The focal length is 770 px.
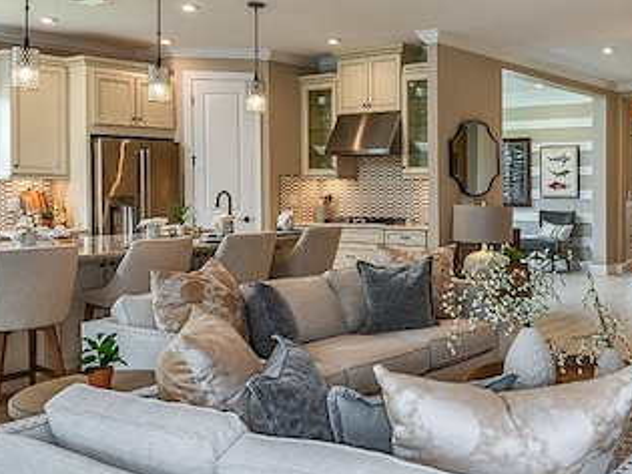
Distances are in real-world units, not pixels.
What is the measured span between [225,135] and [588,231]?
5.47 metres

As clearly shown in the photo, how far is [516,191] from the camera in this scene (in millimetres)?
11403

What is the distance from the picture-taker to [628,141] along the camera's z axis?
1064 cm

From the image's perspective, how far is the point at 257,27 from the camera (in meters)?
6.73

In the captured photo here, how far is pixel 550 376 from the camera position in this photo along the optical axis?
2.70 meters

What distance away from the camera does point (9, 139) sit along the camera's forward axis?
7304mm

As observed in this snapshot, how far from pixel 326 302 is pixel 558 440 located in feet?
9.19

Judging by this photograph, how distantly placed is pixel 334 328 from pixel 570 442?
2784 mm

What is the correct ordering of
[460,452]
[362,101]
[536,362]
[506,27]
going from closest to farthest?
[460,452]
[536,362]
[506,27]
[362,101]

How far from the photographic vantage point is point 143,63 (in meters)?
8.13

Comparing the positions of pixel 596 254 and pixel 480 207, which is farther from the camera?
pixel 596 254

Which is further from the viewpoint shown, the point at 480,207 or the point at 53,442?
the point at 480,207

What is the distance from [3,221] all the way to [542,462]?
693cm

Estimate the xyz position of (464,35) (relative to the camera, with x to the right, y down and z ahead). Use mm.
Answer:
(1321, -1803, 6721)

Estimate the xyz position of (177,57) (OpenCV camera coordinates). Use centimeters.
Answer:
(-138, -183, 806)

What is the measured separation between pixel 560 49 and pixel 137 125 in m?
4.25

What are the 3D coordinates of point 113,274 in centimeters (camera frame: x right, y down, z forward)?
(-134, 24, 550)

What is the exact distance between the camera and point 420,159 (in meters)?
7.15

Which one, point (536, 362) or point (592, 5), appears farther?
point (592, 5)

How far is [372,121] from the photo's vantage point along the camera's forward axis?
7375 mm

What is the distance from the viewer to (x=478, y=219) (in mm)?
6630

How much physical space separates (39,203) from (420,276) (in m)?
4.45

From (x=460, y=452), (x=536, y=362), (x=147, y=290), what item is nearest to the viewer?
(x=460, y=452)
